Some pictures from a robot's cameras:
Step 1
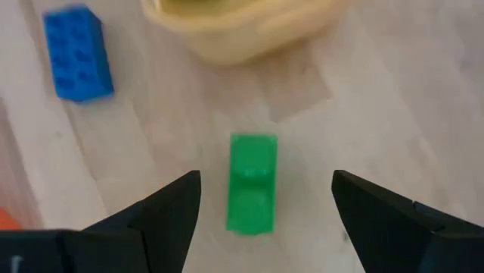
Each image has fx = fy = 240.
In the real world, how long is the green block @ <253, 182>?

approx. 0.061 meters

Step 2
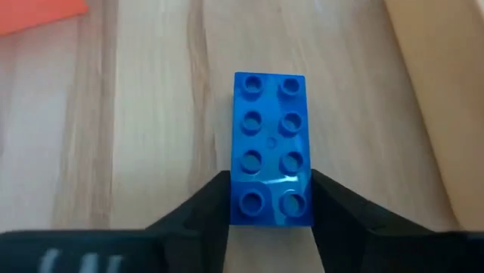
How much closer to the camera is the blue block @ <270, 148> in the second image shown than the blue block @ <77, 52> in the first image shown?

0.066 meters

